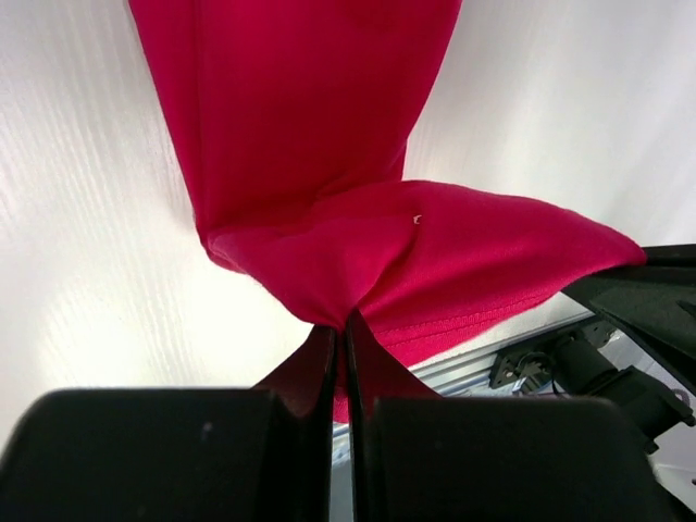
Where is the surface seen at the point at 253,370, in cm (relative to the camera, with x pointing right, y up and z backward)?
(-7.6, -8.6, -34.1)

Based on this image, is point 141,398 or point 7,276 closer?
point 141,398

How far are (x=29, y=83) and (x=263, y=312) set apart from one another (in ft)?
0.609

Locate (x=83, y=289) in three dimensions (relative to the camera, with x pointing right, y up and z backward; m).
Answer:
(-0.150, -0.015, -0.239)

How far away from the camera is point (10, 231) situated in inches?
8.05

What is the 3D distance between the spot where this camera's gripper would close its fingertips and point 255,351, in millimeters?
198

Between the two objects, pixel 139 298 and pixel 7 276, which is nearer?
pixel 7 276

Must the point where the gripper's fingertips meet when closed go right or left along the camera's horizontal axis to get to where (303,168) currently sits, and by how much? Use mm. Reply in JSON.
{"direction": "left", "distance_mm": 22}

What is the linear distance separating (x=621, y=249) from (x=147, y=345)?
27.1 centimetres

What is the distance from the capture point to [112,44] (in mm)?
176

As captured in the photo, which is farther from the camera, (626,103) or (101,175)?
(626,103)

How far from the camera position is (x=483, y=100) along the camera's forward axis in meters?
0.269

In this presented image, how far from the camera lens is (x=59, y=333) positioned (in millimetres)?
250

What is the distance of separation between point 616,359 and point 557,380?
0.195m

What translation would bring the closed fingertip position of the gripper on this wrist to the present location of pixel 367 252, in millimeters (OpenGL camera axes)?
(9, 22, 12)

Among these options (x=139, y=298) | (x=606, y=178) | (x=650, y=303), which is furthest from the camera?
(x=606, y=178)

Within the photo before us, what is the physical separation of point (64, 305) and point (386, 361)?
0.730 feet

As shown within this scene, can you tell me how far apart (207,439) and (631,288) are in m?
0.149

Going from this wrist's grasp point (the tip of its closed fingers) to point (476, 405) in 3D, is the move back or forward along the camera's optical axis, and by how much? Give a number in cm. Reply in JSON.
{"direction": "back", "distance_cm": 11.5}

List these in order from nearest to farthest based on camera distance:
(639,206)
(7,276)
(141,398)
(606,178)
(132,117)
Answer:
(141,398)
(132,117)
(7,276)
(606,178)
(639,206)

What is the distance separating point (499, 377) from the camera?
1.679 ft

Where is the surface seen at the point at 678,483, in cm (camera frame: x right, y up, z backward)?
(29.1, -19.5, -37.4)

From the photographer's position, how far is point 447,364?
0.462 meters

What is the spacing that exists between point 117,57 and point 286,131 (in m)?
0.080

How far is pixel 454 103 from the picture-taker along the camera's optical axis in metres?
0.261

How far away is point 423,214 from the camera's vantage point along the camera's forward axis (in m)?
0.145

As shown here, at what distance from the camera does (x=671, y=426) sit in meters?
0.400
